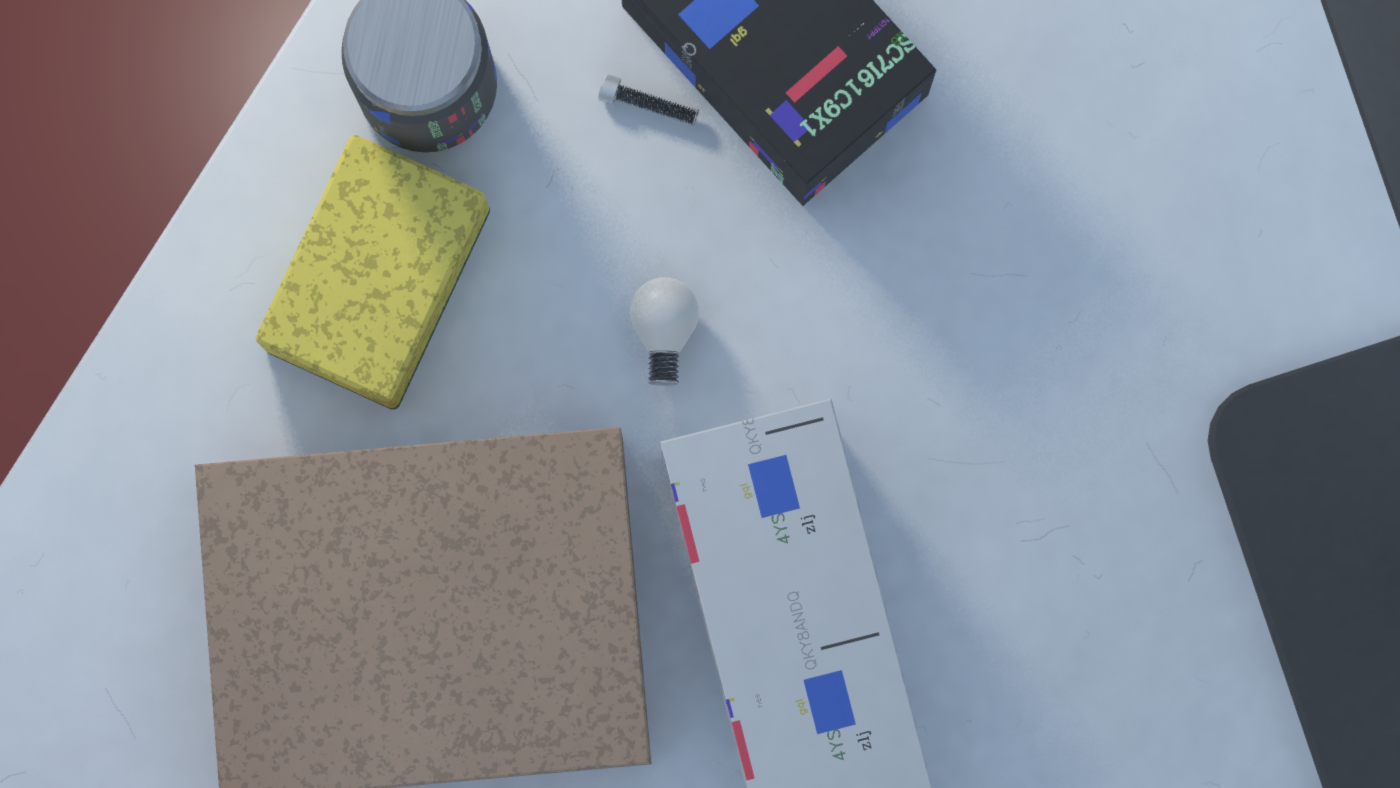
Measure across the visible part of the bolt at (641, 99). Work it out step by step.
Physical span ≈ 4.4 cm
Edge pixels: (601, 86), (696, 118)
Apparent span = sqrt((696 - 601)^2 + (118 - 86)^2) = 100 px
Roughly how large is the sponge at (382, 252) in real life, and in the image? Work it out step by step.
Physical span ≈ 10.2 cm
Edge pixels: (324, 378), (423, 165)
Apparent span = sqrt((423 - 324)^2 + (378 - 165)^2) = 235 px
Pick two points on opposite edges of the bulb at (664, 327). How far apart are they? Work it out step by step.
Physical span ≈ 4.7 cm
Edge pixels: (664, 277), (664, 385)
Apparent span = 385 - 277 = 108 px
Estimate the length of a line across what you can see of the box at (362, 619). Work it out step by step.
Physical span ≈ 18.3 cm
Edge pixels: (207, 633), (636, 595)
Apparent span = sqrt((636 - 207)^2 + (633 - 595)^2) = 431 px
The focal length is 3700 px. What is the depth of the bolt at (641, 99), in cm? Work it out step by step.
Distance = focal length * physical span / apparent span = 3700 * 4.4 / 100 = 162.8 cm
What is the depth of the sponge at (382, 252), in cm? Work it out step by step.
Distance = focal length * physical span / apparent span = 3700 * 10.2 / 235 = 160.6 cm
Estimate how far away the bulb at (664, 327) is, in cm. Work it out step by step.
Distance = focal length * physical span / apparent span = 3700 * 4.7 / 108 = 161.0 cm
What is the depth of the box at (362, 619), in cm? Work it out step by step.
Distance = focal length * physical span / apparent span = 3700 * 18.3 / 431 = 157.1 cm
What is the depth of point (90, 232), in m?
2.424
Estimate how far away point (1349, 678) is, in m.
1.610
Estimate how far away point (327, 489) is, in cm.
157.8
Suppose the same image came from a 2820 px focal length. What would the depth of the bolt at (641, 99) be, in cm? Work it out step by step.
Distance = focal length * physical span / apparent span = 2820 * 4.4 / 100 = 124.1 cm
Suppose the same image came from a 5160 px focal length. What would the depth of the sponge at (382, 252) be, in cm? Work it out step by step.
Distance = focal length * physical span / apparent span = 5160 * 10.2 / 235 = 224.0 cm
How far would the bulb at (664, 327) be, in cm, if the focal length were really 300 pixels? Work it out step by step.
Distance = focal length * physical span / apparent span = 300 * 4.7 / 108 = 13.1 cm
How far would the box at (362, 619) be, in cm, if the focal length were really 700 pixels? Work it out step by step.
Distance = focal length * physical span / apparent span = 700 * 18.3 / 431 = 29.7 cm
